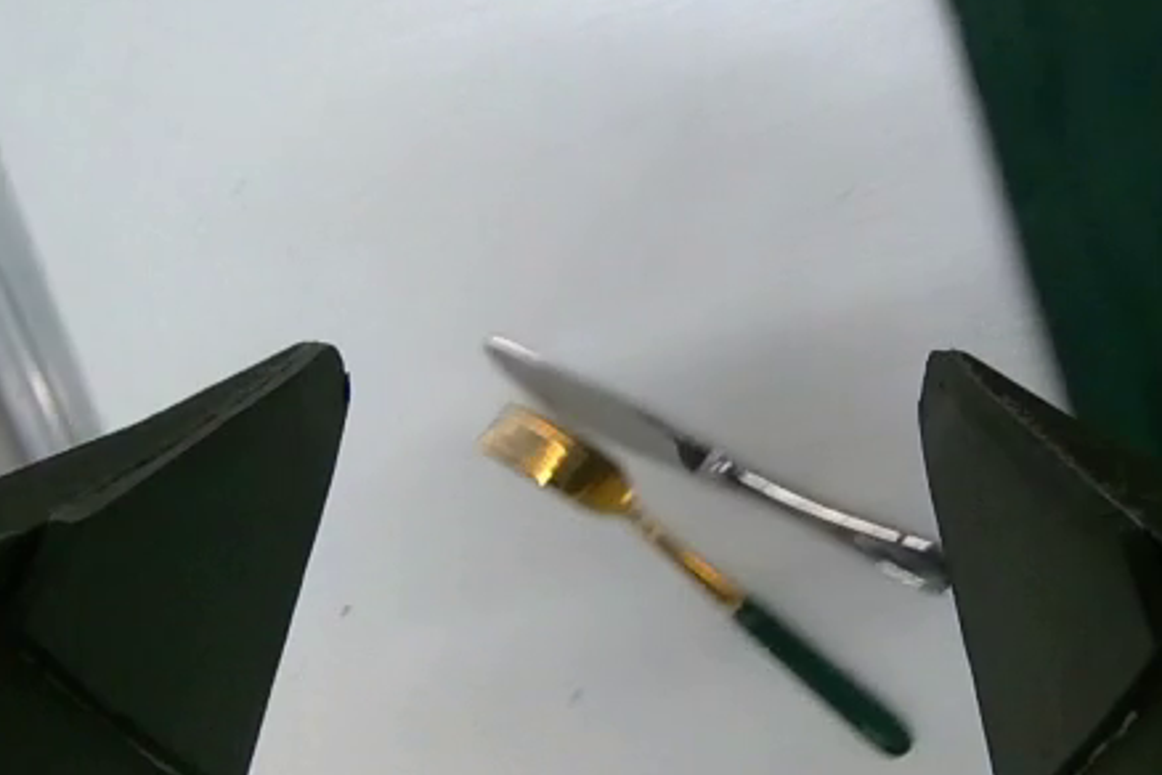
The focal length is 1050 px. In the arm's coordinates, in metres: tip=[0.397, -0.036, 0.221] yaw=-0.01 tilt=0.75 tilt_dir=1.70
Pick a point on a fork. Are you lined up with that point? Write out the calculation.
Fork: pixel (685, 563)
Where the gripper would land, going straight down: (734, 213)
Gap right in the picture: about -0.017 m
Gap up in the picture: about -0.128 m
Picture right, in the arm's axes = (cos(yaw), sin(yaw)) = (cos(-0.01), sin(-0.01)) = (1.000, -0.010)
Picture up, in the arm's axes = (-sin(yaw), cos(yaw)) = (0.010, 1.000)
Move = gap right * picture right + gap up * picture up = -0.017 * (1.000, -0.010) + (-0.128) * (0.010, 1.000) = (-0.018, -0.128) m
New position = tip + move = (0.397, -0.036) + (-0.018, -0.128) = (0.379, -0.164) m
Length of the move = sqrt((-0.018)^2 + (-0.128)^2) = 0.129 m
Lined up (within 0.02 m)? 0.129 >= 0.02, so no
